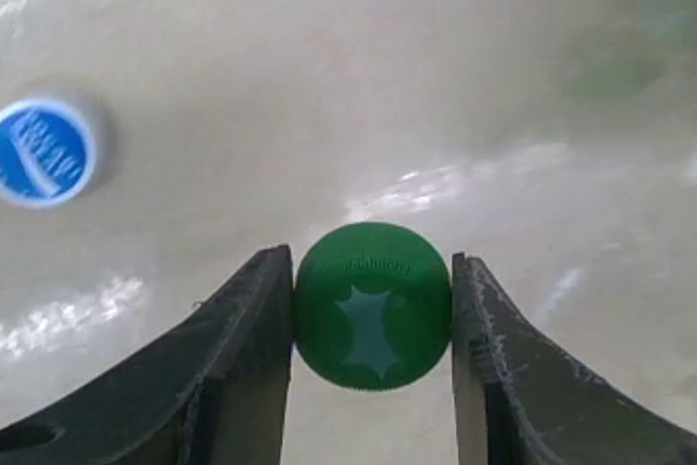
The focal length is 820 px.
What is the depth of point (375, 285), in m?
0.14
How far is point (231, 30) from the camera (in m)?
0.23
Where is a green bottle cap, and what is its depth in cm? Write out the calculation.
Position in the image: (371, 283)
Endpoints: (372, 223), (372, 388)
Apparent span = 388 − 223 = 165 px
Physical span ≈ 3.0 cm
Distance from the camera = focal length × physical span ÷ apparent span = 820 × 3.0 ÷ 165 = 14.9 cm
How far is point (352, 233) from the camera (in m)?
0.15
